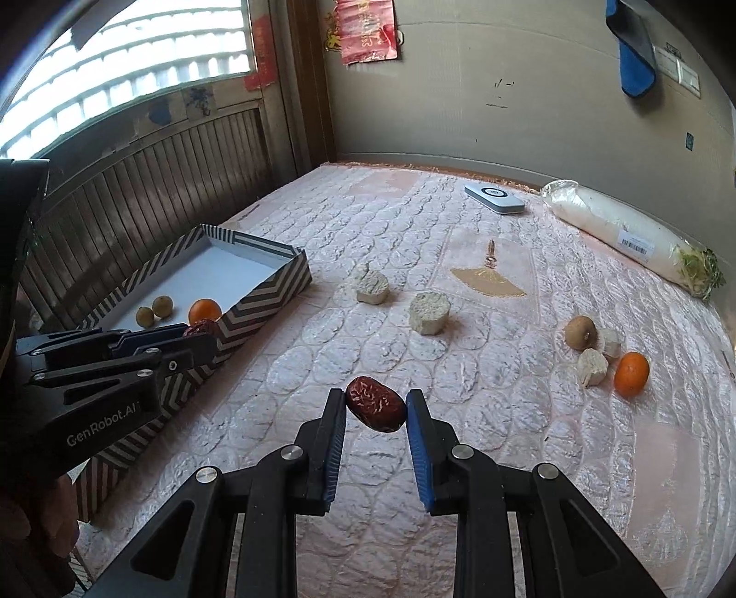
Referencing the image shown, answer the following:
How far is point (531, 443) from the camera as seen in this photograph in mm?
143

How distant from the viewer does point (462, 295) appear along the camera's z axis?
0.24 metres

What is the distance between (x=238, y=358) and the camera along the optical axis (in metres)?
0.21

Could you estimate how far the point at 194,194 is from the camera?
447 millimetres

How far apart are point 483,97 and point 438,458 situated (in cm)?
75.5

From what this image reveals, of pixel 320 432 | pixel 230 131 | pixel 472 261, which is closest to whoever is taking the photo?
pixel 320 432

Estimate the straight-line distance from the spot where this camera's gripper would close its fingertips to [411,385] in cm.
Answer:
5.9

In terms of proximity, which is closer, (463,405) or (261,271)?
(463,405)

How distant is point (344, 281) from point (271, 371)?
11.2 cm

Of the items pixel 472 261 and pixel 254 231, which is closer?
pixel 472 261

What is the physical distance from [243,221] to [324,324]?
29.9 cm

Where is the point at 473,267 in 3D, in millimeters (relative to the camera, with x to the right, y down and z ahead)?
(104, -59, 267)

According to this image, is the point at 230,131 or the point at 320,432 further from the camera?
the point at 230,131

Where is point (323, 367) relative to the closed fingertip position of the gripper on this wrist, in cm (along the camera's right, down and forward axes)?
(-3.4, -0.7, 6.8)

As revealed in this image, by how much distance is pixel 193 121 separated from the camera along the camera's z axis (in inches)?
14.18

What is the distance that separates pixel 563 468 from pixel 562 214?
35.8 centimetres

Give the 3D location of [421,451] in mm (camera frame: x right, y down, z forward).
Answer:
(16, 39, 81)

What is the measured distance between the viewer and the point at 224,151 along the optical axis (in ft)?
1.54

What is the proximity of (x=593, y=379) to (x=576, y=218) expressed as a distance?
0.28 m

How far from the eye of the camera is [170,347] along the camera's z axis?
0.12 meters

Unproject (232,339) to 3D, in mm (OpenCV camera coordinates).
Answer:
(-108, 10, 204)

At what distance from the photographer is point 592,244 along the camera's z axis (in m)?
0.29

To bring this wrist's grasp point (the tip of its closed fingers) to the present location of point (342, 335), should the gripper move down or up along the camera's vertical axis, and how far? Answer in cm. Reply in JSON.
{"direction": "up", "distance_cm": 3.0}

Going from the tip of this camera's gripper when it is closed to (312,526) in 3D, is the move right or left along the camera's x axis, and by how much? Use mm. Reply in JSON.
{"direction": "left", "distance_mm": 32}

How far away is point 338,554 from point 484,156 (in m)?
0.79

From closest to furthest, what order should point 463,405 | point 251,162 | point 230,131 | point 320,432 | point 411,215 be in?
point 320,432, point 463,405, point 411,215, point 230,131, point 251,162

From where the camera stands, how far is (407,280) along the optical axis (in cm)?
25.7
